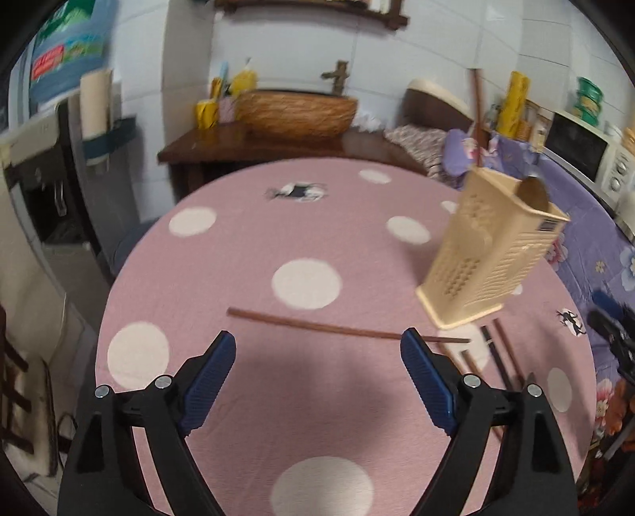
Which is nearer to the camera, would you say: the spot at column 494, row 144 or the spot at column 252, row 382?
the spot at column 252, row 382
depth of the spot at column 351, row 195
roughly 16 inches
please estimate depth for the spot at column 187, row 267
roughly 10 inches
Estimate the camera's range to the spot at column 312, row 273.
roughly 10 inches
How far is the spot at column 252, row 382 from the spot at column 312, row 273?
roughly 5 inches
